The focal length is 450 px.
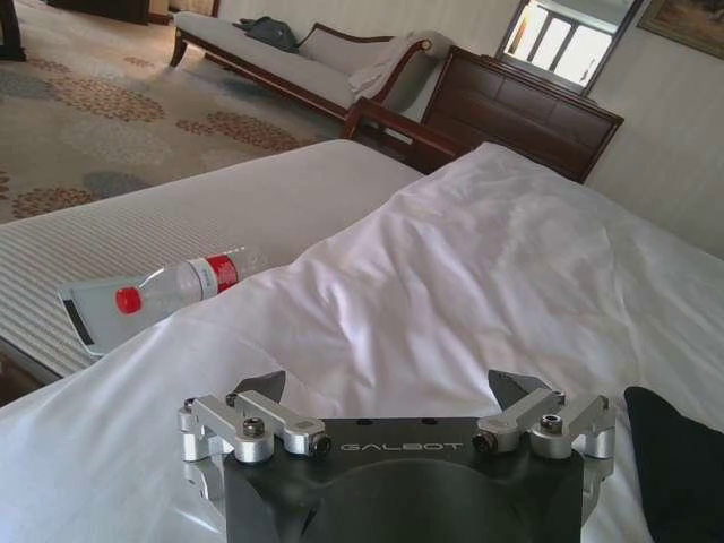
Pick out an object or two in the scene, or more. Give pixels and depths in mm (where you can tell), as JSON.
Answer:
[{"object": "striped bench", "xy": [171, 221], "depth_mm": 776}, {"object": "water bottle", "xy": [182, 286]}]

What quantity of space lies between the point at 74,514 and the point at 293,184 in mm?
961

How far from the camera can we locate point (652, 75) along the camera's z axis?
9.460 feet

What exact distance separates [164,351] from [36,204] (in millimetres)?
1444

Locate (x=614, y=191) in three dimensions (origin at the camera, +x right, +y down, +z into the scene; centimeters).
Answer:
(179.6, -61.8, 318.6)

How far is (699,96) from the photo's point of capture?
2.837 metres

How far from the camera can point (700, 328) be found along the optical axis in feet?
2.512

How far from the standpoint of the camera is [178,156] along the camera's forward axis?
205.1cm

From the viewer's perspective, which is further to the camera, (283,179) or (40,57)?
(40,57)

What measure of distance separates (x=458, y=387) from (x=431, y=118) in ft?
9.575

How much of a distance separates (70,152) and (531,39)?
286.3 centimetres

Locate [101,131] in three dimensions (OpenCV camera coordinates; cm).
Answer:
(-117.2, -65.2, 197.5)

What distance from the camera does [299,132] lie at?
2996 mm

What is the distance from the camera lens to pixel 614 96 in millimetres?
2990

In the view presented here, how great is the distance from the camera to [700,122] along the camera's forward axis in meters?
2.881

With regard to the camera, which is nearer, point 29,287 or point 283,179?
point 29,287

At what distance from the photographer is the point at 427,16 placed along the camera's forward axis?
10.484 ft

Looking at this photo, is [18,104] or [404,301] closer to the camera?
[404,301]
